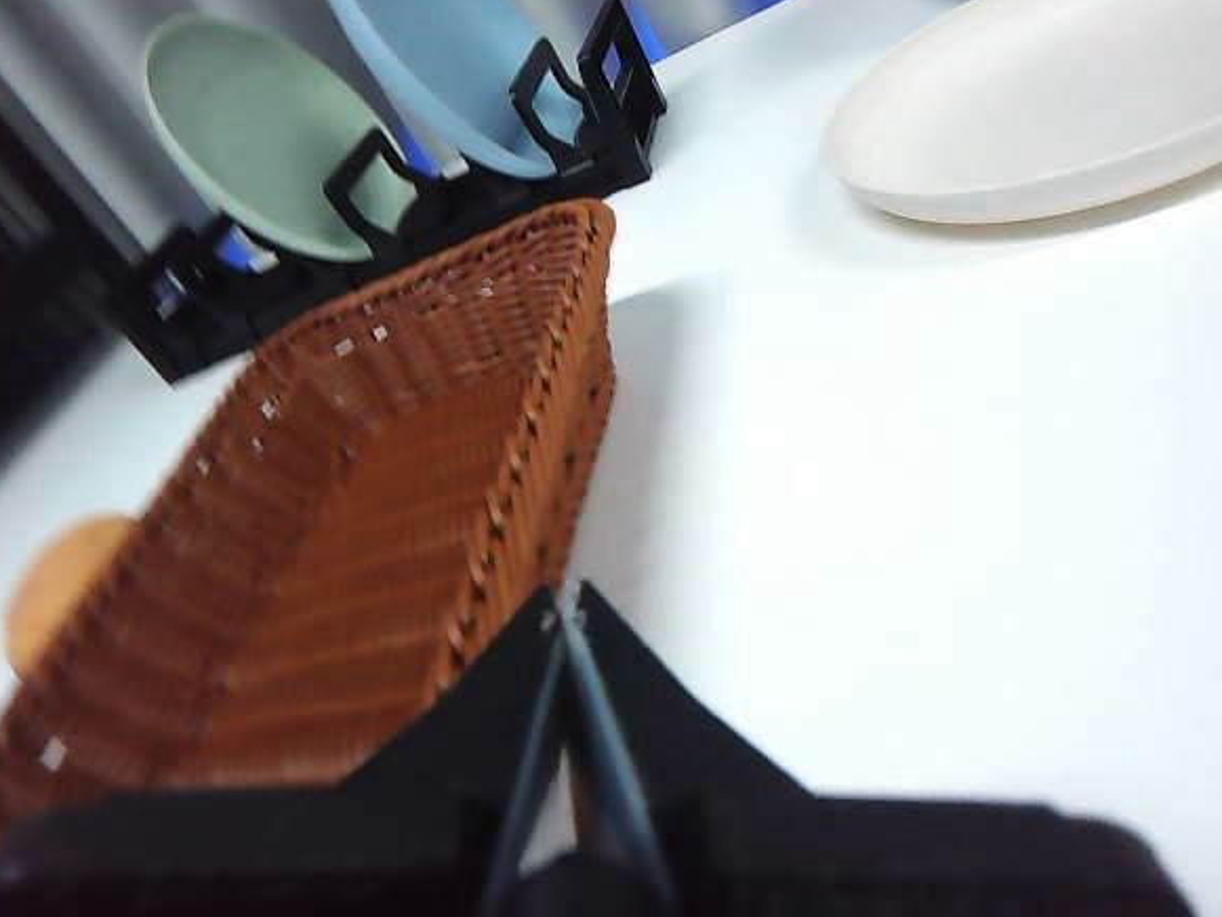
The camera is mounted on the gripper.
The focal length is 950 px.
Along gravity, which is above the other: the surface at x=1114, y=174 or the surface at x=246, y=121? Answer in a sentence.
The one that's higher is the surface at x=246, y=121.
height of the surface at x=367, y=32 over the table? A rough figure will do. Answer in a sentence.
The surface at x=367, y=32 is 144 mm above the table.
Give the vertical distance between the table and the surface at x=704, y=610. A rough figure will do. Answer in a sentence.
Relative to the table, the height of the surface at x=704, y=610 is 0 mm.
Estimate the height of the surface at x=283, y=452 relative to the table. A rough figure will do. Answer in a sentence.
The surface at x=283, y=452 is 34 mm above the table.
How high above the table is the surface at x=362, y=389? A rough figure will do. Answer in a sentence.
Measured up from the table, the surface at x=362, y=389 is at 28 mm.
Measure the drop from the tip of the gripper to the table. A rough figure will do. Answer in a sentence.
The tool tip's height over the table is 112 mm.
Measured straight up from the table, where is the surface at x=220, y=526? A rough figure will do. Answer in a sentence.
Measured up from the table, the surface at x=220, y=526 is at 39 mm.
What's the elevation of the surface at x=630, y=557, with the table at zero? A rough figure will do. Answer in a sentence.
The surface at x=630, y=557 is 0 mm above the table.
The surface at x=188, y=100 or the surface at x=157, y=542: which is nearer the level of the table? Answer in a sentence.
The one that's lower is the surface at x=157, y=542.
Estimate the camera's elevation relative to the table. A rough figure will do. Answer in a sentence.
The lens's height over the table is 196 mm.
